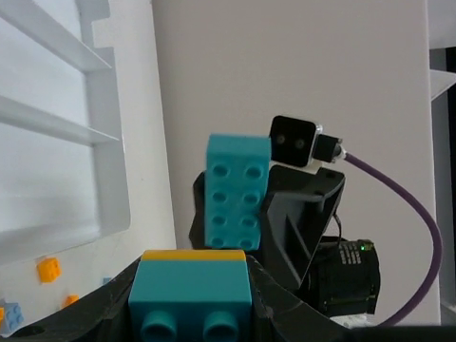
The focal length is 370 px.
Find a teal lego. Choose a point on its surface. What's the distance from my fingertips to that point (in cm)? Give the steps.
Where the fingertips would meet: pixel (203, 261), depth ≈ 14.9 cm
Teal lego: pixel (237, 158), depth ≈ 18.4 cm
Ahead = object depth − fingertip depth = 18.4 − 14.9 = 3.5 cm
Right of the fingertips ≈ 1.6 cm
Down from the fingertips ≈ -4.7 cm
Straight-line distance = √(ahead² + right² + down²) = √(3.5² + 1.6² + (-4.7)²) = 6.1 cm
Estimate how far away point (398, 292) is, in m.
0.781
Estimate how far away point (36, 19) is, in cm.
28.9
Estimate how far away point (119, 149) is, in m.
0.414
